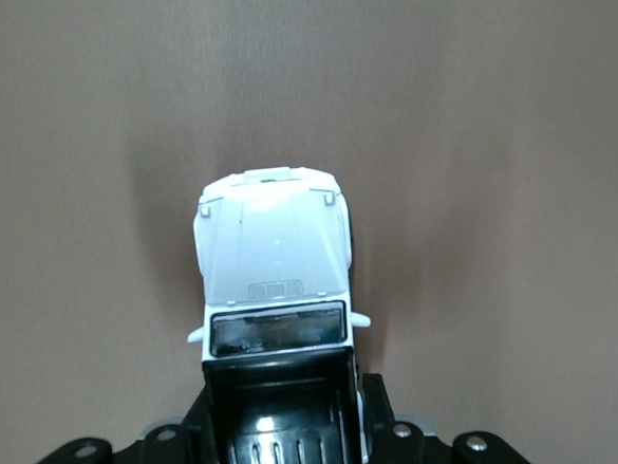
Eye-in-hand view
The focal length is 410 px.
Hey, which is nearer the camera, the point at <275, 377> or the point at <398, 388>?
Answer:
The point at <275, 377>.
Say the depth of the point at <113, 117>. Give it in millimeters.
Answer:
~150 mm.
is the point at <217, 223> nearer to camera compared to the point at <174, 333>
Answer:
Yes.
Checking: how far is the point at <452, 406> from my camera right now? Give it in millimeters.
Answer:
~172 mm.
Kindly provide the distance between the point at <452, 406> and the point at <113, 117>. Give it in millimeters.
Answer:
~177 mm.
